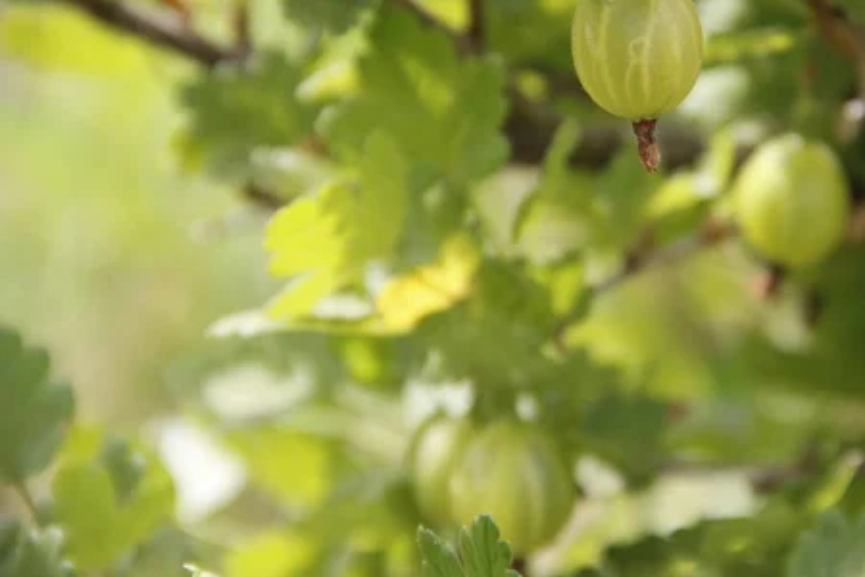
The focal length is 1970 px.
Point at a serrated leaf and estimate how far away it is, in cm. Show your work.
Pixel: (339, 229)
Opposite edges: (268, 310), (402, 156)
Size in the image = √((402 − 268)² + (310 − 156)²) = 204 px
Physical size ≈ 3.1 cm
Depth = focal length × physical size / size in the image = 1970 × 3.1 / 204 = 29.9 cm
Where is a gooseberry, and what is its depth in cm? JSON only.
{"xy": [639, 49], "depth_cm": 24.0}
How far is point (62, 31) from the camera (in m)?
0.469
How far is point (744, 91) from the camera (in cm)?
37.4
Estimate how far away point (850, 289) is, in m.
0.388
